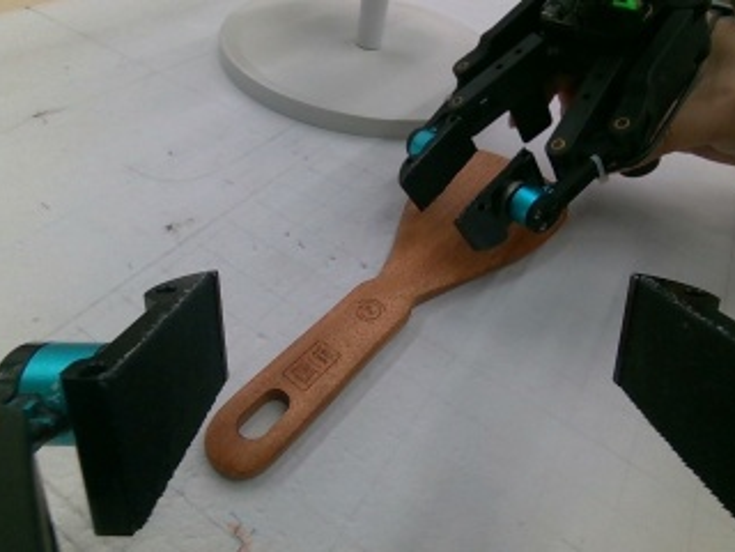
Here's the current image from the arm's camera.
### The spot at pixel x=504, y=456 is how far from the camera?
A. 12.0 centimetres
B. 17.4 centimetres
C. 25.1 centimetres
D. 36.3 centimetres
B.

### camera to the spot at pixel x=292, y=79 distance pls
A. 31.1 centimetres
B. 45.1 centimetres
A.

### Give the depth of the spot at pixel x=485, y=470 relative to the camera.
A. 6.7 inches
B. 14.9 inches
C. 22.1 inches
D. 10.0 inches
A.

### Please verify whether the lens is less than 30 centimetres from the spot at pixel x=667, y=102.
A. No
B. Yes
B.

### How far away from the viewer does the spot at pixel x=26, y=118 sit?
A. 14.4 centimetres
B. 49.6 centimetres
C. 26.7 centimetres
C.

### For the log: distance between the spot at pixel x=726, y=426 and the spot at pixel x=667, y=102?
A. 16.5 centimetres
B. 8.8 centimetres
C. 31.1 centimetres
A.

